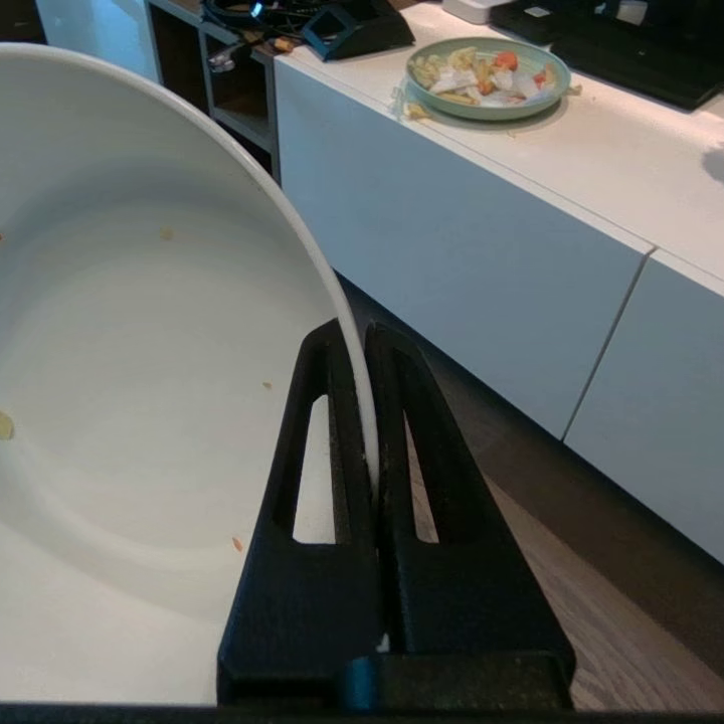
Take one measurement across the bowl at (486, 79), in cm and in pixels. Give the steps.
Physical size ≈ 19.7 cm
Opposite edges: (406, 79), (570, 79)
Apparent size = 570 - 406 = 164 px
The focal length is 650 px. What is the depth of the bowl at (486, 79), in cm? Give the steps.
Depth = focal length × physical size / apparent size = 650 × 19.7 / 164 = 78.1 cm
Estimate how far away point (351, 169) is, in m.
0.876
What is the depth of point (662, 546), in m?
0.828
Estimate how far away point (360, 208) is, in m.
0.906
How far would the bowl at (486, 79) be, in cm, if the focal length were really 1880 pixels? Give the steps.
Depth = focal length × physical size / apparent size = 1880 × 19.7 / 164 = 225.8 cm
